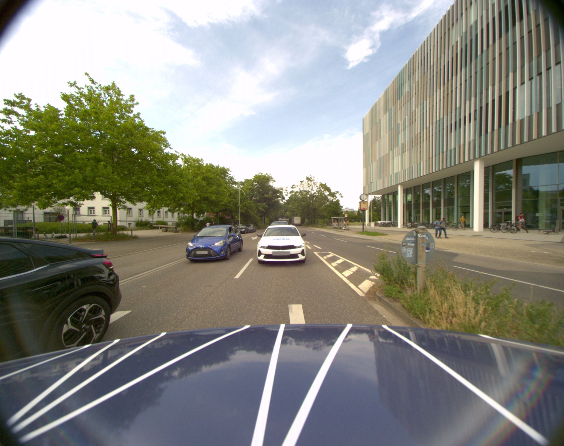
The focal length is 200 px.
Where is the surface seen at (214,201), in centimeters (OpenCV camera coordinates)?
(-969, -326, 2797)

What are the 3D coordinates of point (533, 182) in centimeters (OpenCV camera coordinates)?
(2649, -453, 2098)

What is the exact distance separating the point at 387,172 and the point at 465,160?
17402 mm

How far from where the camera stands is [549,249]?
34.1 feet

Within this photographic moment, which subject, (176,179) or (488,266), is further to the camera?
(176,179)

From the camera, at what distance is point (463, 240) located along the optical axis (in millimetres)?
15502

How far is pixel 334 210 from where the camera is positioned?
7361 centimetres

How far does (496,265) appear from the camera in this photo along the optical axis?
25.2 feet

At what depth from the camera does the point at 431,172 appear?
27.9 m

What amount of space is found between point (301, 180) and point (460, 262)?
174 feet

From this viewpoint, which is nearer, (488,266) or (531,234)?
(488,266)

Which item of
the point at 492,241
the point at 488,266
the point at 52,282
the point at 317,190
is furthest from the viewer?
the point at 317,190

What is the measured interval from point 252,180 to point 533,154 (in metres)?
48.0

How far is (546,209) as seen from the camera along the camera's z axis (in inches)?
798

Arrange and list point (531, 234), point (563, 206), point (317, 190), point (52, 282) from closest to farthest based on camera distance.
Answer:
1. point (52, 282)
2. point (531, 234)
3. point (563, 206)
4. point (317, 190)

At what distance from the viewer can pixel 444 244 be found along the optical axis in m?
13.8

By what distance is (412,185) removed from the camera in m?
38.2

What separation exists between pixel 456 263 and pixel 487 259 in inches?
93.0

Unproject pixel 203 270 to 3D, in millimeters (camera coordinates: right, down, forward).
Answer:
(-2905, 1637, 7198)

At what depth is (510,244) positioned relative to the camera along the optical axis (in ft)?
41.2

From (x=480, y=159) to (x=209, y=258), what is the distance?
96.5 ft

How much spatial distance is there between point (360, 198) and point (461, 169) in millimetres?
13544

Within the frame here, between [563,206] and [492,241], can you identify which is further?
[563,206]
